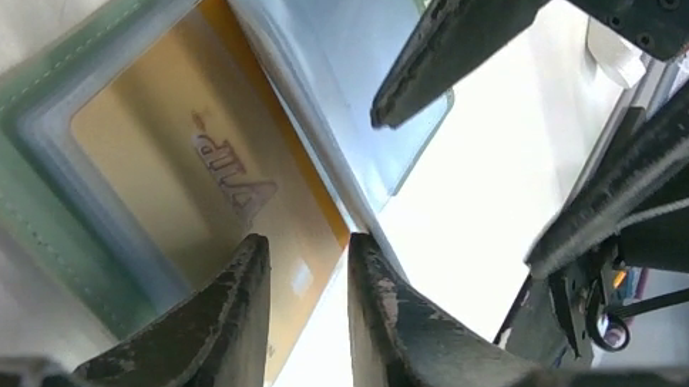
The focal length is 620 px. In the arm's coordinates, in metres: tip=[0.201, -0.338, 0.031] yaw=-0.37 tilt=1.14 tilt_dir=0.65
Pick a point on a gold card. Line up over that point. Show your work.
Gold card: pixel (185, 134)
Where the gripper would land: (238, 241)
Offset right in the picture ≈ -0.028 m
Offset up in the picture ≈ 0.027 m
Picture right, in the arm's axes = (cos(yaw), sin(yaw)) = (cos(-0.37), sin(-0.37)) = (0.932, -0.362)
Picture up, in the arm's axes = (-sin(yaw), cos(yaw)) = (0.362, 0.932)
Move = offset right × picture right + offset up × picture up = -0.028 × (0.932, -0.362) + 0.027 × (0.362, 0.932) = (-0.016, 0.035) m
New position = tip + move = (0.201, -0.338) + (-0.016, 0.035) = (0.185, -0.303) m
Length of the move = √((-0.016)² + 0.035²) = 0.038 m
Already lined up (within 0.02 m)? 0.038 ≥ 0.02, so no
